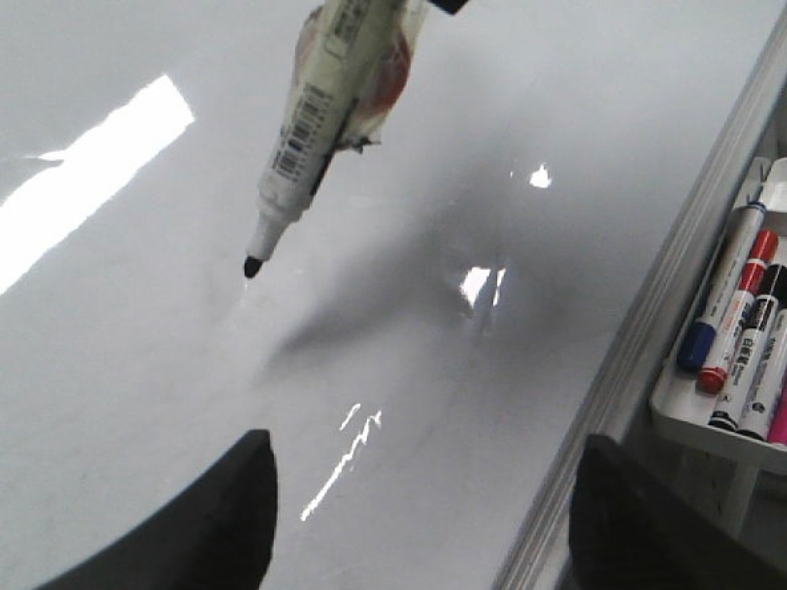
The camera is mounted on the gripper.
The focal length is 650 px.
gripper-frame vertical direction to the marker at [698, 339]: down
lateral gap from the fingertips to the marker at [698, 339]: 185 mm right
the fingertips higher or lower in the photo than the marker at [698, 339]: lower
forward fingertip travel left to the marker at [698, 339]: 297 mm
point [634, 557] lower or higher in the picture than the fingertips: lower
